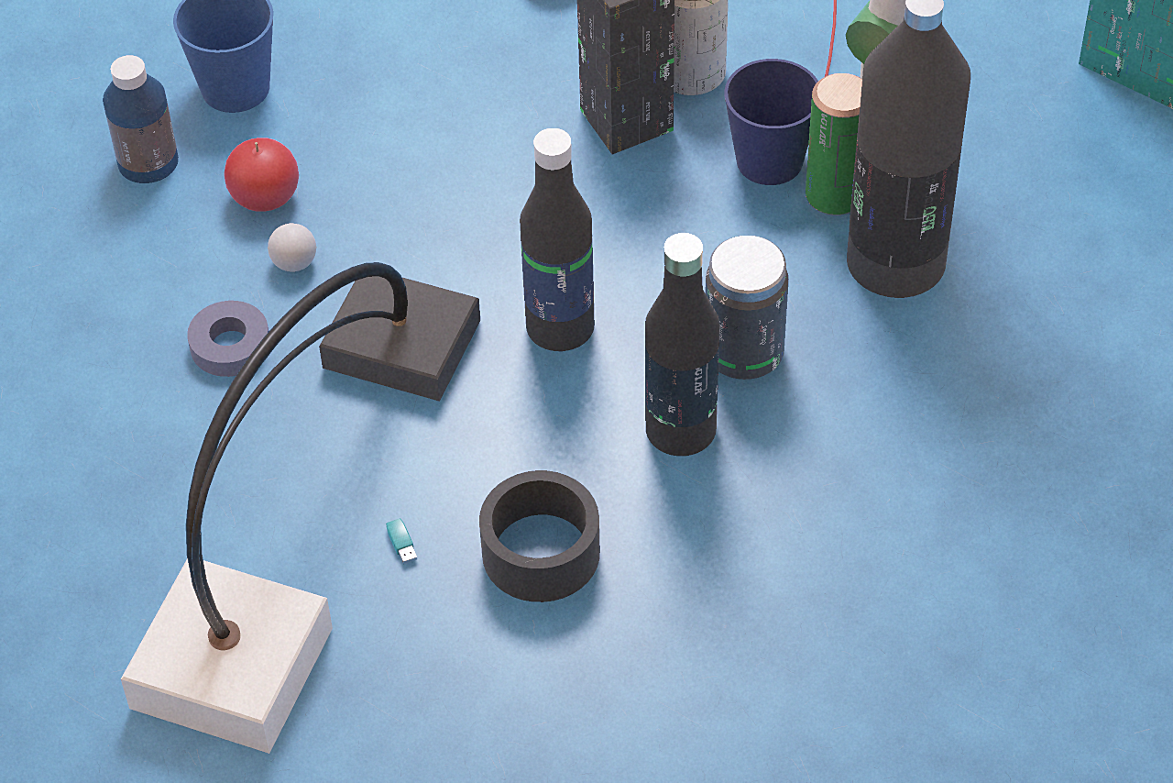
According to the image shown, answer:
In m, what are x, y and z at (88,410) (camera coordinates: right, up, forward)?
(-0.425, -0.016, 2.256)

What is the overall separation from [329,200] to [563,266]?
0.992ft

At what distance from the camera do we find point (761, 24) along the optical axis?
2.529m

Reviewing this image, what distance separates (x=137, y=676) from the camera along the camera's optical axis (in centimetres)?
203.5

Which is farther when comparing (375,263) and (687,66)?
(687,66)

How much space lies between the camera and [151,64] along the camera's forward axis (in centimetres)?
251.2

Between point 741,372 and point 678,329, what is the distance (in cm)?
16.9

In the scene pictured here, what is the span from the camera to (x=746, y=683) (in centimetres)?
207.5

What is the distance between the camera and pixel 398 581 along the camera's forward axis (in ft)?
7.025

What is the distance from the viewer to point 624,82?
236.2 centimetres

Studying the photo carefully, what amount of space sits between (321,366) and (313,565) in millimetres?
208

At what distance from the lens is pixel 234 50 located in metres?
2.390

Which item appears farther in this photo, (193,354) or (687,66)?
(687,66)

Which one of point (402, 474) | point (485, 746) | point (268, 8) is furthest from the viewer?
point (268, 8)

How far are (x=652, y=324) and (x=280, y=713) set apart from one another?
424 mm

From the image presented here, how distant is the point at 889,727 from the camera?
2048 mm

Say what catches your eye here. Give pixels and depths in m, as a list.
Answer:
- can (833, 143): 2.299 m
- bottle (556, 250): 2.182 m

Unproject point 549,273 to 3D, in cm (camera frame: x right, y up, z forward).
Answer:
(-3.1, 9.8, 220.5)
